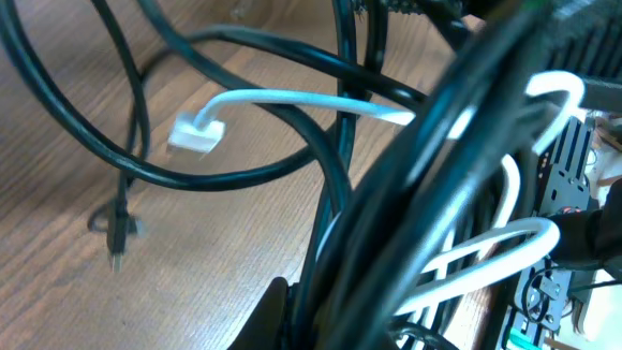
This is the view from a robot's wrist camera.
Query: Calculate the distance from the spot at (x=52, y=326) to the spot at (x=515, y=345). Use centimeters.
Result: 44.3 centimeters
Query: Distance of the spot at (x=52, y=326) from the lens in centimeters?
Result: 27.6 centimeters
Query: How long would a straight line from the spot at (x=271, y=156) to the spot at (x=274, y=161) be in centimeters?
Result: 0.6 centimeters
Query: Checking: how far is the spot at (x=611, y=206) from my camera right now in centimeters?
Result: 32.6 centimeters
